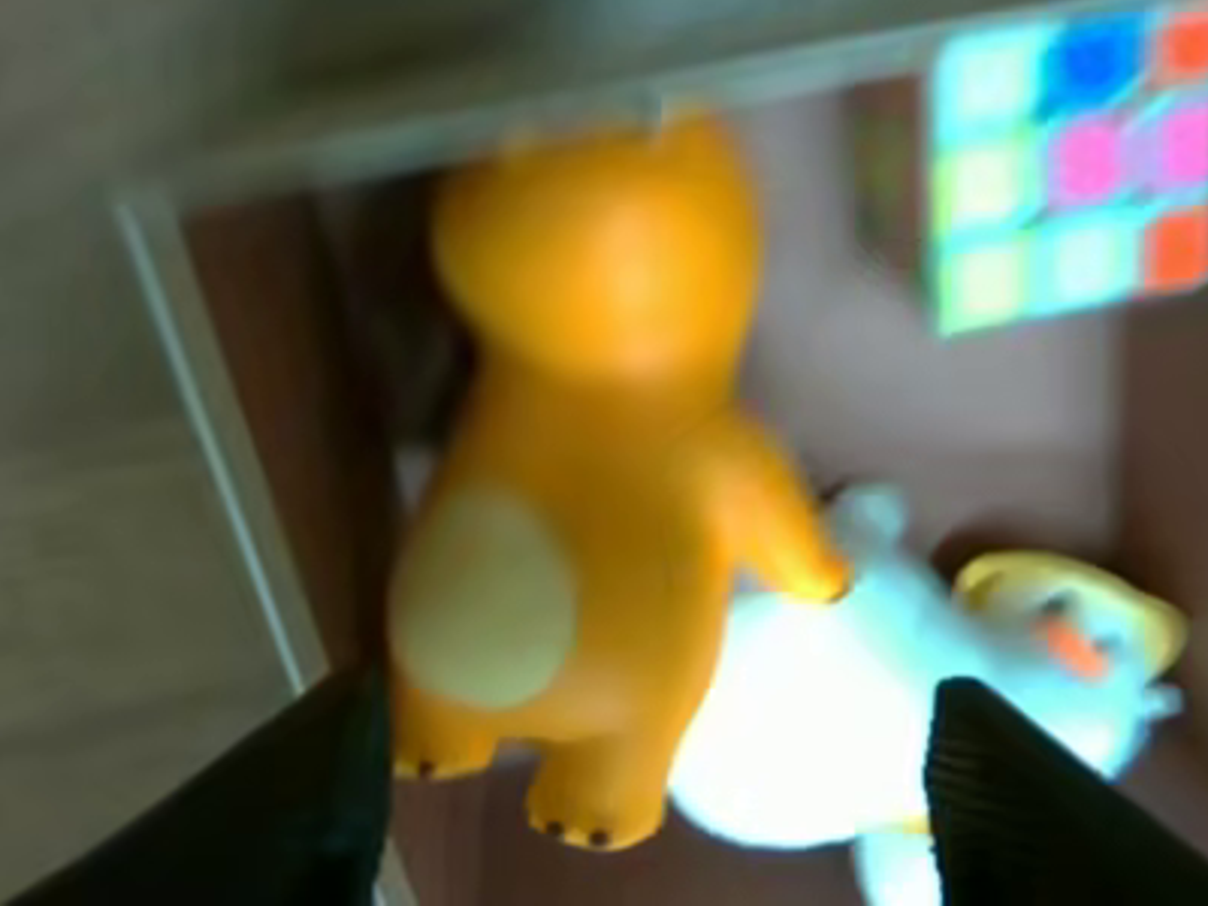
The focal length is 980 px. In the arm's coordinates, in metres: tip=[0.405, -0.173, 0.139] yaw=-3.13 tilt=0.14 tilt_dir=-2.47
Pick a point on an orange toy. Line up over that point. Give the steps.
Orange toy: at (617, 487)
Going straight down, the gripper lands at: (607, 387)
Gap right in the picture ≈ 0.001 m
Gap up in the picture ≈ -0.016 m
Picture right, in the arm's axes = (cos(yaw), sin(yaw)) = (cos(-3.13), sin(-3.13)) = (-1.000, -0.012)
Picture up, in the arm's axes = (-sin(yaw), cos(yaw)) = (0.012, -1.000)
Move = gap right × picture right + gap up × picture up = 0.001 × (-1.000, -0.012) + (-0.016) × (0.012, -1.000) = (-0.001, 0.016) m
New position = tip + move = (0.405, -0.173) + (-0.001, 0.016) = (0.404, -0.157) m
Distance to move = √((-0.001)² + 0.016²) = 0.016 m
Lined up already (within 0.02 m)? 0.016 < 0.02, so yes
